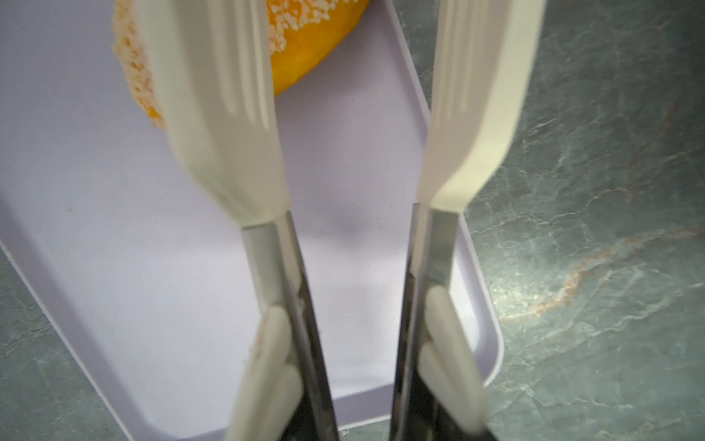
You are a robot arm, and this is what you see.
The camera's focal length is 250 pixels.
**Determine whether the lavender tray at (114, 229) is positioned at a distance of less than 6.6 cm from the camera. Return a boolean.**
false

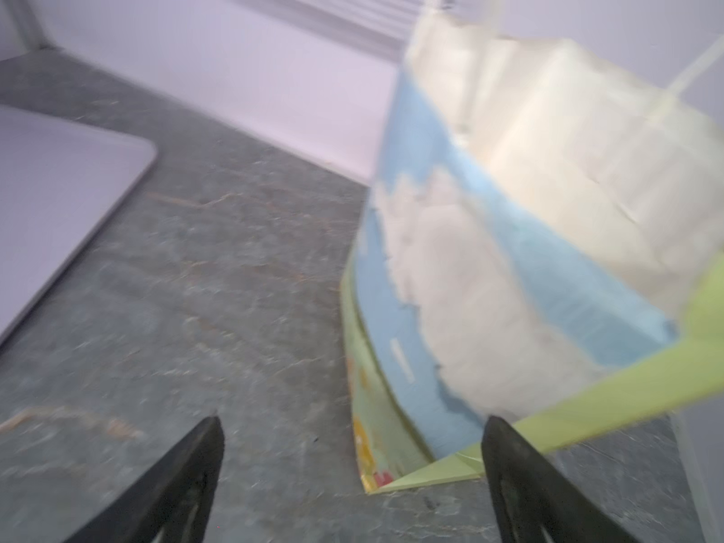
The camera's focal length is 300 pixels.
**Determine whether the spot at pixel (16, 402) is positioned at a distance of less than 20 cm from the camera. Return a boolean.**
false

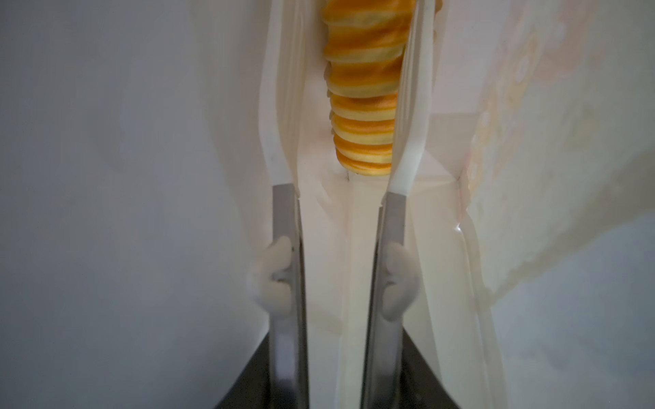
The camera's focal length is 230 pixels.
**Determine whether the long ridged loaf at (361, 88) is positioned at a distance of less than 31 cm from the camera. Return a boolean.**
true

